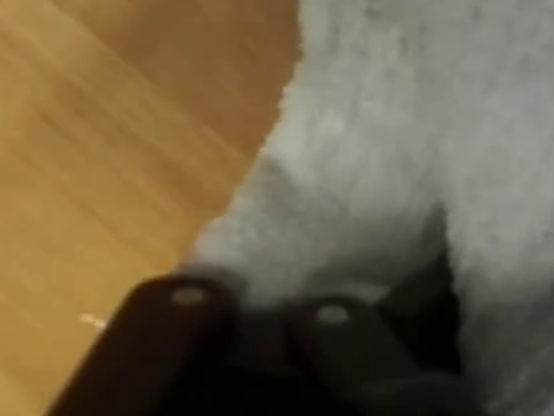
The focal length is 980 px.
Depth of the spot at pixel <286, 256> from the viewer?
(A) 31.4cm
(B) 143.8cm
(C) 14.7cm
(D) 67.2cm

(C) 14.7cm

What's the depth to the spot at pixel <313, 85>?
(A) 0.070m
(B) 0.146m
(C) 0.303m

(B) 0.146m

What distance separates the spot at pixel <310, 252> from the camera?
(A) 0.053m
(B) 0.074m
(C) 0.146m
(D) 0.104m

(C) 0.146m

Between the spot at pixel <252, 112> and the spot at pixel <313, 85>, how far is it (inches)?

0.7in.

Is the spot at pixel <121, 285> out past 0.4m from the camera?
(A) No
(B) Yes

(A) No

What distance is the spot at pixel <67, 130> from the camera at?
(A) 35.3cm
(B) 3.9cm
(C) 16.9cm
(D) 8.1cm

(C) 16.9cm

